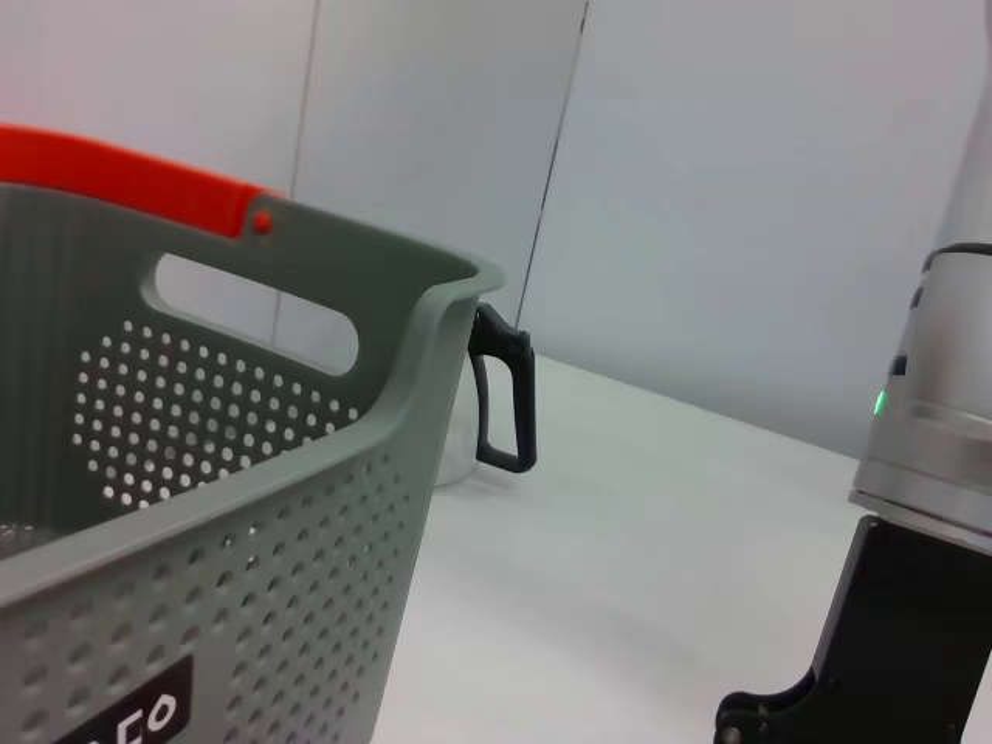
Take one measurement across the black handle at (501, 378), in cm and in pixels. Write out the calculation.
True size ≈ 10.1 cm
Edge pixels: (500, 316), (504, 468)
Apparent size = √((504 − 500)² + (468 − 316)²) = 152 px
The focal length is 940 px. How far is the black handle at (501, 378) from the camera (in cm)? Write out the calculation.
Distance from the camera = focal length × true size / apparent size = 940 × 10.1 / 152 = 62.5 cm
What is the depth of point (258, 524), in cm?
22.9
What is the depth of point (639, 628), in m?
0.49
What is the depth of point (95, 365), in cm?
42.5
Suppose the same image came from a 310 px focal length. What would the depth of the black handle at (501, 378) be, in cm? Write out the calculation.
Distance from the camera = focal length × true size / apparent size = 310 × 10.1 / 152 = 20.6 cm
